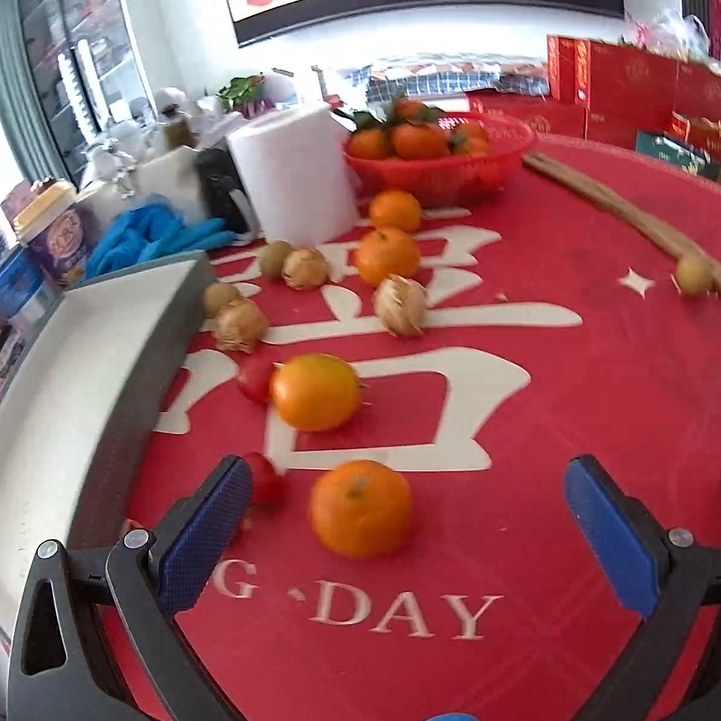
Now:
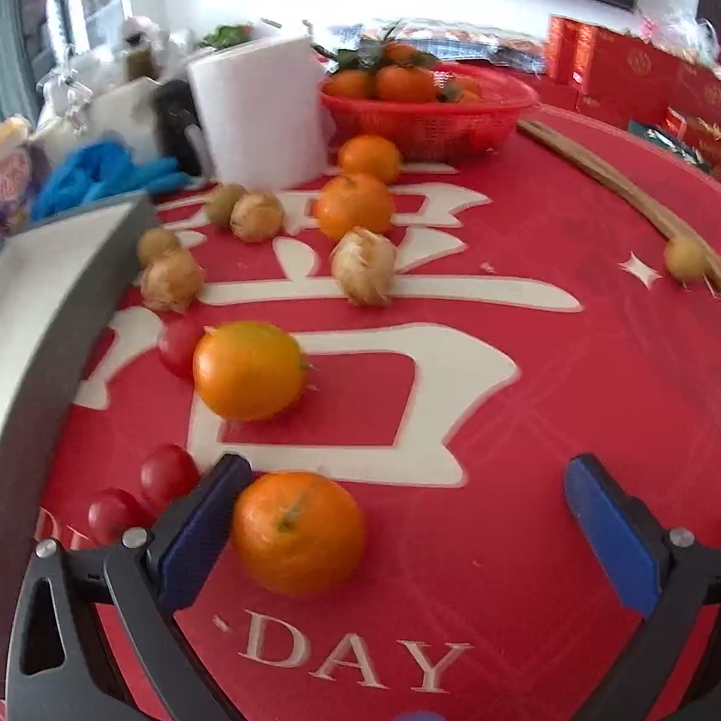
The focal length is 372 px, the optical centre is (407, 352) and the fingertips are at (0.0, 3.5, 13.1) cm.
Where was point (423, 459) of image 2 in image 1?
[457, 451]
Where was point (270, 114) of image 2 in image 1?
[304, 178]
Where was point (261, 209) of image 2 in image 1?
[308, 262]
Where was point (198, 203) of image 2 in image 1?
[248, 258]
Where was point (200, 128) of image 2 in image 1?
[243, 192]
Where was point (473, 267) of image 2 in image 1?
[489, 298]
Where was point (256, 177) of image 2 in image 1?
[297, 233]
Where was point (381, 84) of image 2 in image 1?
[396, 142]
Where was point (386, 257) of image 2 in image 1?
[418, 296]
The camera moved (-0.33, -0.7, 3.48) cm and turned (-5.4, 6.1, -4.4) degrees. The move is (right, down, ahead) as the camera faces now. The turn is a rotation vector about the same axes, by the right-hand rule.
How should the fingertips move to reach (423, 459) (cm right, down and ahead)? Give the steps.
Same point in image 1: (457, 451)
Lens distortion: small
Without the rotation = (457, 451) rotated by (5.4, -6.1, 4.4) degrees = (410, 416)
Parallax in y = 416 − 459 = -43 px
Pixels from centre = 416 − 352 = 64 px
Depth = (focal length × move down − pixels from centre × move ahead) / parallax = (372 × (-0.7) − 64 × 3.48) / (-43) = (-260.4 − 222.72) / (-43) = -483.12 / (-43) = 11.2 cm
Right of the camera = (x − centre x) × depth / focal length = (423 − 407) × 11.2 / 372 = 0.5 cm
Down from the camera = (y − centre y) × depth / focal length = (459 − 352) × 11.2 / 372 = 3.2 cm
From the fingertips = (right, down, depth) − fingertips = (0.5, 3.2, 11.2) − (0.0, 3.5, 13.1) = (0.5, -0.3, -1.9) cm
Between the fingers? yes
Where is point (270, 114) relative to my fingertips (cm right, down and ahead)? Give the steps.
Same point in image 1: (304, 178)
Lens distortion: too large to triangulate
Estimated depth ≈ 17.4 cm
Right of the camera ≈ -8.0 cm
Down from the camera ≈ -13.9 cm
From the fingertips = (right, down, depth) − fingertips = (-8.0, -13.9, 17.4) − (0.0, 3.5, 13.1) = (-8.0, -17.4, 4.3) cm
Between the fingers? no
